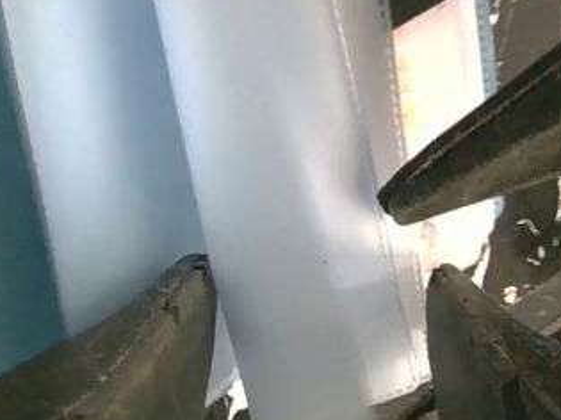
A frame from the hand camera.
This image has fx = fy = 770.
<question>Find any plastic sleeves and give the pixel.</question>
<answer>266,109</answer>
<question>Distance of the spot at 526,234 from the lens?</question>
<answer>I'd estimate 252 mm.</answer>
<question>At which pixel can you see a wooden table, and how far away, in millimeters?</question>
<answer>I don't see the wooden table anywhere in the frame.</answer>
